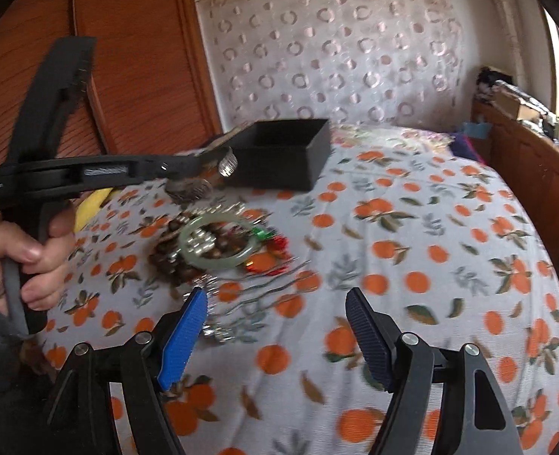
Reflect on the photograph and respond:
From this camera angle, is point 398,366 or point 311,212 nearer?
point 398,366

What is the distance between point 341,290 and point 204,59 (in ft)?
8.179

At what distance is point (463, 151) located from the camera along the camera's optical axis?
0.881 meters

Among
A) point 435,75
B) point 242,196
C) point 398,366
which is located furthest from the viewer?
point 435,75

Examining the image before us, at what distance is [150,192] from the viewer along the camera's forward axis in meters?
0.358

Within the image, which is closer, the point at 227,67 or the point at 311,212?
the point at 311,212

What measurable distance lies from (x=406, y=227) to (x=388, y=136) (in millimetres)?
1120

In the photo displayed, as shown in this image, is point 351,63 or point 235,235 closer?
point 235,235

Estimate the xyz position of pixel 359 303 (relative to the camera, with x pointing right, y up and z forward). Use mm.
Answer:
(36, -34, 97)

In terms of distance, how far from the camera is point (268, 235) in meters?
0.211

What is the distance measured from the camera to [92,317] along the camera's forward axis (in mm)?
166

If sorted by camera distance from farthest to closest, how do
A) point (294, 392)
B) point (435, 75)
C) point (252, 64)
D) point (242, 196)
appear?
1. point (252, 64)
2. point (435, 75)
3. point (242, 196)
4. point (294, 392)

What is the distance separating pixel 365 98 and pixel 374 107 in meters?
0.115

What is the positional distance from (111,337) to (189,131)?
1.286m

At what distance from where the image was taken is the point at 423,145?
3.197 ft

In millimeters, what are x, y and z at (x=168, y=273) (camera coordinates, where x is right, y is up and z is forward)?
(-98, -40, 188)

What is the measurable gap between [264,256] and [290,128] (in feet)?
0.763

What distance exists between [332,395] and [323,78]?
218.0 cm

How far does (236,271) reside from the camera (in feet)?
0.632

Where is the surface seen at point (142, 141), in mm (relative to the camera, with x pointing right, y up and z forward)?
(-635, 406, 894)

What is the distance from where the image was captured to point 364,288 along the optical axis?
0.160 meters

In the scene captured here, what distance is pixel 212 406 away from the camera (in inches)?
4.20

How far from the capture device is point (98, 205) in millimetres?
503
